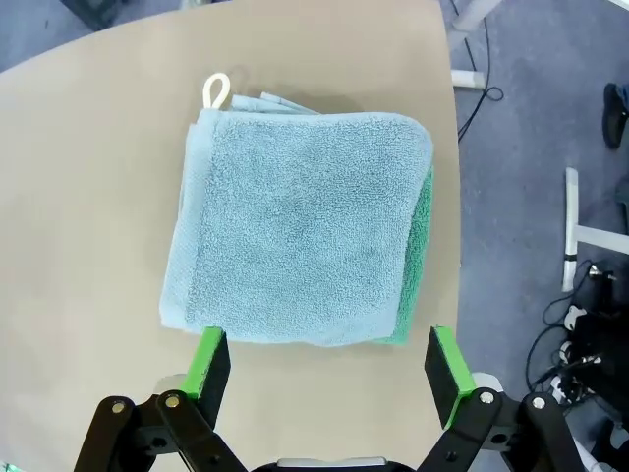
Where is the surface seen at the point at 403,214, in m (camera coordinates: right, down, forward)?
(0.063, -0.019, 0.255)

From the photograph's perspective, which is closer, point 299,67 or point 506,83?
point 299,67

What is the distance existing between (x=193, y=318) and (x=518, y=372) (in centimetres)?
150.2

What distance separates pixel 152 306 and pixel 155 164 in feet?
0.438

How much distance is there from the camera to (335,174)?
0.809ft

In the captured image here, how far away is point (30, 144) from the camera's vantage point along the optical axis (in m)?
0.290

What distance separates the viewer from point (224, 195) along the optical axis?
248 mm

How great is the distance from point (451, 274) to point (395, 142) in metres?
0.142

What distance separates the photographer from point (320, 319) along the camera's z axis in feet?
0.863

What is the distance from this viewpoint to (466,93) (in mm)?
1135

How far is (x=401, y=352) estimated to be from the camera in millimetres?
322

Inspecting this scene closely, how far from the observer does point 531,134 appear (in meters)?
1.146

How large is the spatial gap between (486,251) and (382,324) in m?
1.106

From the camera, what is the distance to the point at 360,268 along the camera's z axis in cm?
26.0

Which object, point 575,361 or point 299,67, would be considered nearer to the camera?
point 299,67

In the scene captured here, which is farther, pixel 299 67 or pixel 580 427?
pixel 580 427

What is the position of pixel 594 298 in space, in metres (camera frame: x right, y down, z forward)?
(1.238, 0.254, 1.235)

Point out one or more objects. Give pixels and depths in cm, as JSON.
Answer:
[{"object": "pale grey-blue towel", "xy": [300, 231], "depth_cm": 25.5}, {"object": "green towel", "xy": [418, 247], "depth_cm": 27.8}]
